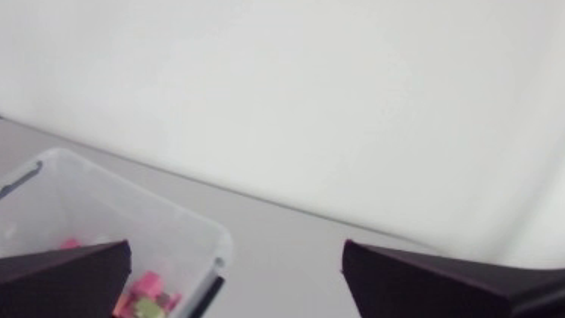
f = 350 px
How far away does the spot at (293, 259) sit from the point where this was shot in inches?
I'd estimate 22.0 inches.

How far do you reckon the spot at (55, 191) is from the spot at (155, 293) in inches?
About 7.8 inches.

What is the range offset of the spot at (497, 97) behind the spot at (155, 293) in inches?
Just about 3.7 inches.

What's the distance to the spot at (509, 5) from the camera position in inches?
Roughly 16.3 inches from the viewpoint.

Quick one: depth of the spot at (433, 96) in inches?
The camera is 20.4 inches from the spot at (433, 96).

Along the viewing direction, how far away is the spot at (55, 191) in inches?
15.7 inches, roughly.

